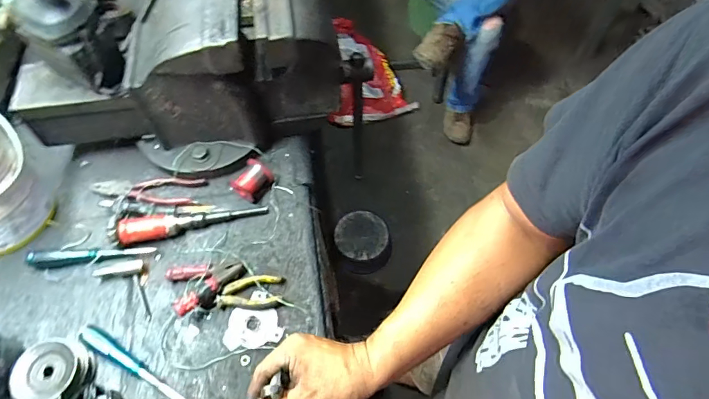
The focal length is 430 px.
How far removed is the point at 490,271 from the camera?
434 millimetres

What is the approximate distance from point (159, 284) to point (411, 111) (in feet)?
5.098

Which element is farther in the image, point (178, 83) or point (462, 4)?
point (462, 4)

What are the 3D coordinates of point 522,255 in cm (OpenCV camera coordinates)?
(16.8, 5.6, 42.8)

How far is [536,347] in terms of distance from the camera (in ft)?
1.064

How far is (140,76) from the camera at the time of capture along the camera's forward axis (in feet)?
2.036

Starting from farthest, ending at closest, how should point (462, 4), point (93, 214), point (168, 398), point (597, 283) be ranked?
point (462, 4), point (93, 214), point (168, 398), point (597, 283)

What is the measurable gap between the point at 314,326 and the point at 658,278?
49.2cm

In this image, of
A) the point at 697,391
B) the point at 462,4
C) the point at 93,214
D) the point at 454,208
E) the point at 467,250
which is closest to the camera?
the point at 697,391

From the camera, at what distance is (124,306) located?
65.5 cm

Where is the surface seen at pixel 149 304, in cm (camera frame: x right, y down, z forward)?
(-31.6, 16.2, 66.0)

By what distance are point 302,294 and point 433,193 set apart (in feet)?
4.136

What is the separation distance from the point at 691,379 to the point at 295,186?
625 millimetres

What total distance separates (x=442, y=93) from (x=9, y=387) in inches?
77.09

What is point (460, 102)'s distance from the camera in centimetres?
189.1

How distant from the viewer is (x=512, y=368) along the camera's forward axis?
1.126 ft

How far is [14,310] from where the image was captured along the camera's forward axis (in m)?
0.655

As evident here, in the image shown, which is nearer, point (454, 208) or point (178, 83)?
point (178, 83)

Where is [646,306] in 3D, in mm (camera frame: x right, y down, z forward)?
(161, 59, 235)

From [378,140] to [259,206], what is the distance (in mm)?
1230

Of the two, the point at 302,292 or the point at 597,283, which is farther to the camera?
the point at 302,292

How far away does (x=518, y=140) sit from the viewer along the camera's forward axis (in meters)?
2.016

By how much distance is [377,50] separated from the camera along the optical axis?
2.135m
